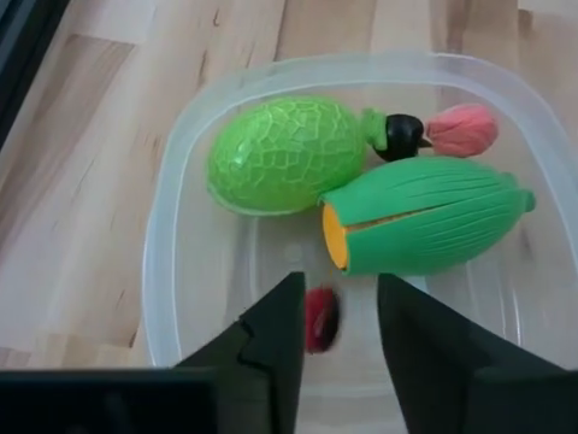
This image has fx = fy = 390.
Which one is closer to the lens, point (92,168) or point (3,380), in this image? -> point (3,380)
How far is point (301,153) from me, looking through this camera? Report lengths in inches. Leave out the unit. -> 7
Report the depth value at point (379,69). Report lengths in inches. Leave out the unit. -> 10
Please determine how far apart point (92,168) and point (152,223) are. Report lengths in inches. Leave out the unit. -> 2
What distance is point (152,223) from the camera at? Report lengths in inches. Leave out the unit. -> 8
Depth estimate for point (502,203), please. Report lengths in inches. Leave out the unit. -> 7
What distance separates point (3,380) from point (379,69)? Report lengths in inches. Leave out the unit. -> 10
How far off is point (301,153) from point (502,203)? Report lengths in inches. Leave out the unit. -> 4
